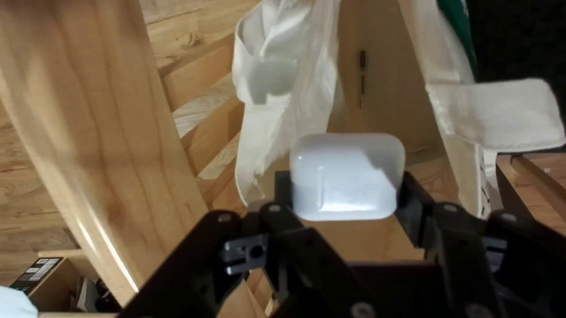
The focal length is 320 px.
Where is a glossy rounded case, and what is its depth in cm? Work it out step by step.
Position in the image: (346, 172)
Edges: (290, 177), (404, 176)
Size in pixels = sqrt((404 - 290)^2 + (177 - 176)^2) = 114 px
Actual size: about 5.4 cm
Depth = focal length * actual size / size in pixels = 320 * 5.4 / 114 = 15.2 cm
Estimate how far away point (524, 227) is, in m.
0.113
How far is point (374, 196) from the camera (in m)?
0.154
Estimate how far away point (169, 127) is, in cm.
17.5
